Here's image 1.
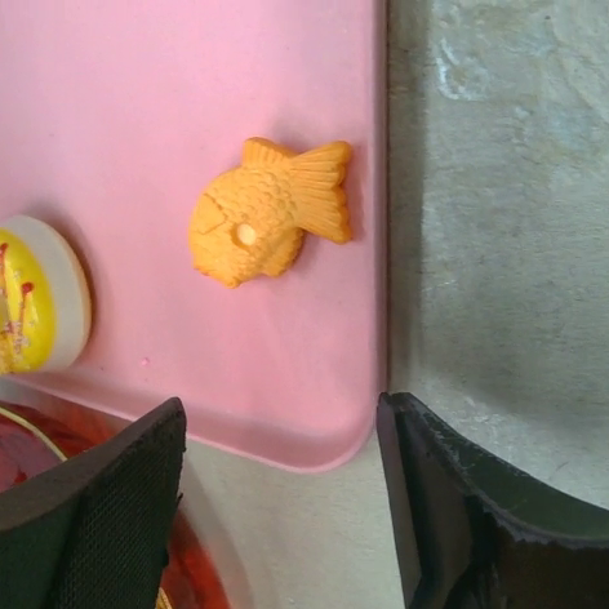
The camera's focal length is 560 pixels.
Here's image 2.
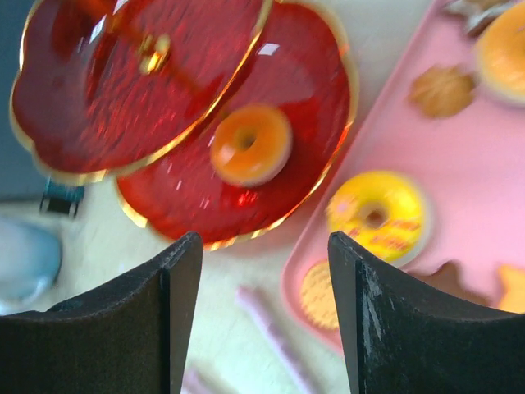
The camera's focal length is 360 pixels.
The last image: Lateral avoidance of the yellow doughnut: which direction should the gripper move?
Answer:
left
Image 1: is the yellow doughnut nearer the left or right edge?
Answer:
left
